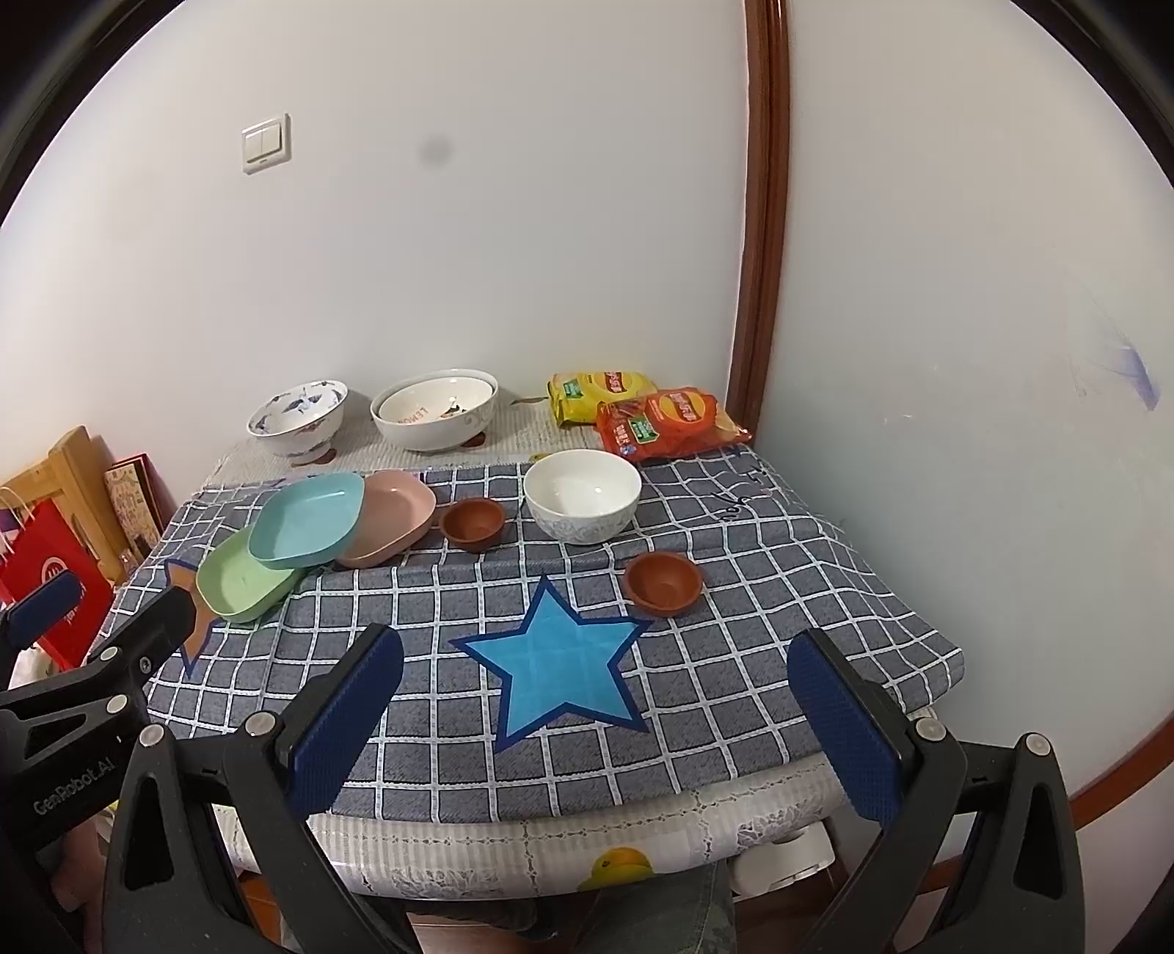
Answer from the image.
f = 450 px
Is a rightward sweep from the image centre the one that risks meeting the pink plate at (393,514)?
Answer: no
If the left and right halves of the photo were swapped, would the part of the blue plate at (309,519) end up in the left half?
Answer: no
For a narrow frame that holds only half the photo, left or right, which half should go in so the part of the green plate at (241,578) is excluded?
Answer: right
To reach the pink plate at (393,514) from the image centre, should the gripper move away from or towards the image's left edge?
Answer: towards
